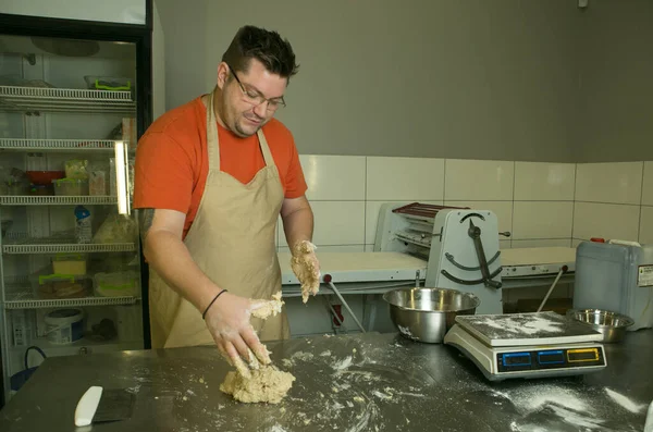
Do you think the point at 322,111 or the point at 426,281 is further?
the point at 322,111

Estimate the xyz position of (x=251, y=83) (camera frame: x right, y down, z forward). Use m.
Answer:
(-0.23, -0.41, 1.46)

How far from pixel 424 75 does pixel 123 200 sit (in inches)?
83.3

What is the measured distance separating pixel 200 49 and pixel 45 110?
37.3 inches

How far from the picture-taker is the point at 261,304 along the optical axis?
1.14m

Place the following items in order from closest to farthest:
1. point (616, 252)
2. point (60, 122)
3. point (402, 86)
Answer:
point (616, 252) → point (60, 122) → point (402, 86)

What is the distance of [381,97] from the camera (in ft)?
10.5

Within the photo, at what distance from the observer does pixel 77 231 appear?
8.82ft

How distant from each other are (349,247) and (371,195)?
0.38m

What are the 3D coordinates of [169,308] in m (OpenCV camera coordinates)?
(-0.58, 0.34, 1.73)

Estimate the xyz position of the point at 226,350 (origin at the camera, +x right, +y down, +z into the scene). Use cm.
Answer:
(-23, 32, 112)

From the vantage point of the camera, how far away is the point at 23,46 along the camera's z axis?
2.56m

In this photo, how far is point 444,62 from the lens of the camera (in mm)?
3305

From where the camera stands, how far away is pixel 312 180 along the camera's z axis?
305cm

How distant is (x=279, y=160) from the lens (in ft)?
5.97

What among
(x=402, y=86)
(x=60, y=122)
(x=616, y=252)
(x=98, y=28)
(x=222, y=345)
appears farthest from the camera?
(x=402, y=86)

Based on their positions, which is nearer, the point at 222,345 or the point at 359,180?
the point at 222,345

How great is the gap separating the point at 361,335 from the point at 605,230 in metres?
2.54

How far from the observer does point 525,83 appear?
352 cm

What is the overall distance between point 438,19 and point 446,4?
121 millimetres

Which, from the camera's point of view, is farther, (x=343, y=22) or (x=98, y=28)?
(x=343, y=22)

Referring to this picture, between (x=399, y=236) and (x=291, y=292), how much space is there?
95 cm

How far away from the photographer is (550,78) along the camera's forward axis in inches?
141
